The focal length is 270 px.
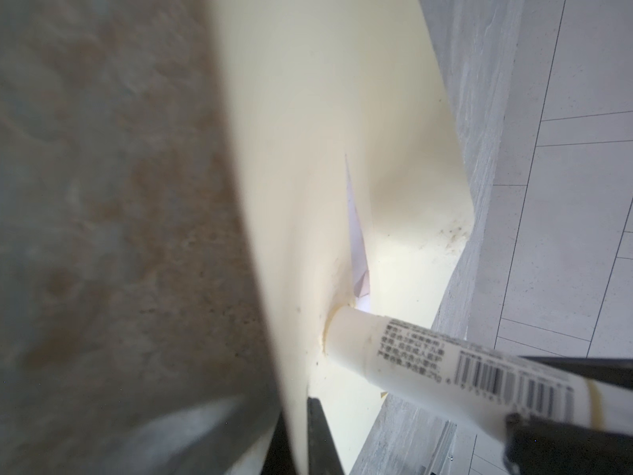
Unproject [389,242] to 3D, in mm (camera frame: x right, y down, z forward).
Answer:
(33, 3, 125)

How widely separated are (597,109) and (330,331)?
59.1 cm

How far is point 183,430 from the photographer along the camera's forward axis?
2.51 inches

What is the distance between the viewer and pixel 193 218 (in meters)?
0.060

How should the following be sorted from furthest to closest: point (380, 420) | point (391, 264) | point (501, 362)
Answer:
point (380, 420) > point (391, 264) > point (501, 362)

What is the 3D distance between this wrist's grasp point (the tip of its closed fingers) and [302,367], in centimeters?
1.3

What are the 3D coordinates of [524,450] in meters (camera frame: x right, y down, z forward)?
(0.053, 0.051, 0.069)

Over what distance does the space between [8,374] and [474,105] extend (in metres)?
0.347

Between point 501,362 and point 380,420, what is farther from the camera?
point 380,420

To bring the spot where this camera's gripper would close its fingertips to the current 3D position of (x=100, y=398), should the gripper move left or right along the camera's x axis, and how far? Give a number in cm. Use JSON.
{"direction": "left", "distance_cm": 3.5}

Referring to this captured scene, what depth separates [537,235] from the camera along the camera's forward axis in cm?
51.2

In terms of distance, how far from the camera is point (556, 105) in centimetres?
48.2

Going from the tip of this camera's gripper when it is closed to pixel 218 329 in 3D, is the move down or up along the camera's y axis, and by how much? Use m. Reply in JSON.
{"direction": "up", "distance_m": 0.033}

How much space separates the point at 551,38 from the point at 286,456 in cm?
66.2

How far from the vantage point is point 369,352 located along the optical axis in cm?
9.5

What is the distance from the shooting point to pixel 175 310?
2.31 inches

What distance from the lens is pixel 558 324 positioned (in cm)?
50.7

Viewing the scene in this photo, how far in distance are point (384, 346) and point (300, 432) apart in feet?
0.129

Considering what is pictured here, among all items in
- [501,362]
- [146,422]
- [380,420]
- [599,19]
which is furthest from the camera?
[599,19]

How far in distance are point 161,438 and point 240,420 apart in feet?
0.083

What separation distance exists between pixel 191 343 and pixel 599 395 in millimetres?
107

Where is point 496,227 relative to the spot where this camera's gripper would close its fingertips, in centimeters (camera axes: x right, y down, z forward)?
(35.4, -7.2, 45.5)

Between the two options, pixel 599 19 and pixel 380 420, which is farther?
pixel 599 19

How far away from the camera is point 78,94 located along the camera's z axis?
4.2cm

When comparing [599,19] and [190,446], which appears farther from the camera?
[599,19]

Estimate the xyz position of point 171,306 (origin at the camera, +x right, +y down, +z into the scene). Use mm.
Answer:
(-34, 15, 58)

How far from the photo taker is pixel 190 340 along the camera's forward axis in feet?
0.205
